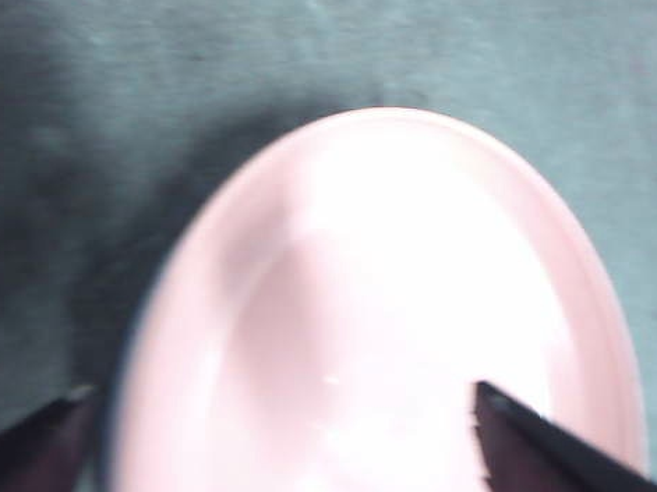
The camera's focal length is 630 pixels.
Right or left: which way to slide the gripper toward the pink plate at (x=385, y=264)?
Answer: Right
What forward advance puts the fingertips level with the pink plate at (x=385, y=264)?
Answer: 99 mm
